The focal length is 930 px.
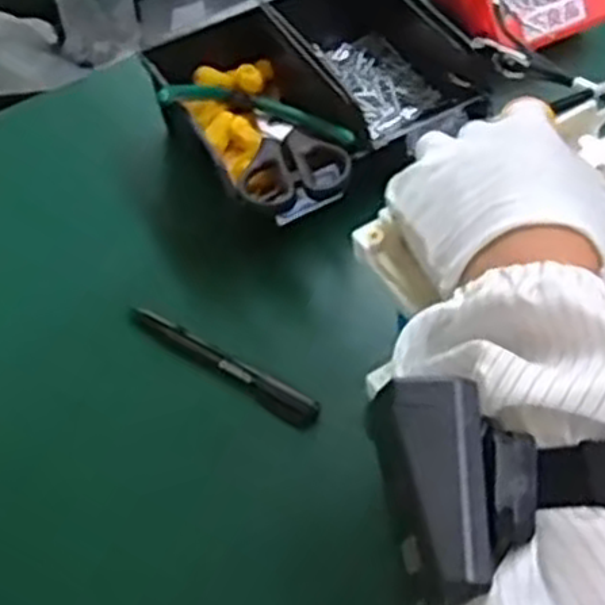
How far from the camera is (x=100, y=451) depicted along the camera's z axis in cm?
61.4

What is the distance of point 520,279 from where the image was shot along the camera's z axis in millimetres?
352

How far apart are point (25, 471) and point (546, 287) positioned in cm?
39.2

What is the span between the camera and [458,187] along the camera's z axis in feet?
1.382

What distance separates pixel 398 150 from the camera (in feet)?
2.188

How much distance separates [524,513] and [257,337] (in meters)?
0.361

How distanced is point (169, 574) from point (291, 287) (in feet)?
0.671

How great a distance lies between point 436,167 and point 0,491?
0.349m

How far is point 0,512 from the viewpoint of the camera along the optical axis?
59.4cm

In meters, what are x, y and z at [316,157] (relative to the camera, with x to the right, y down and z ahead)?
(0.010, -0.104, 0.658)

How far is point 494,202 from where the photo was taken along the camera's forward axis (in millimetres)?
395

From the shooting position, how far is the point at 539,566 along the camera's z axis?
0.301 meters

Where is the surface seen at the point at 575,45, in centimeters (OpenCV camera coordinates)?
(23.4, -22.0, 76.7)

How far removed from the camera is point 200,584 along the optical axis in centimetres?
59.5

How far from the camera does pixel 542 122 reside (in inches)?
17.43

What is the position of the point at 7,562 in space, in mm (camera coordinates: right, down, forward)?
(-175, 153, 579)

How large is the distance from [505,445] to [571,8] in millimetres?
557

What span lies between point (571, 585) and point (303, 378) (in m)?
0.349
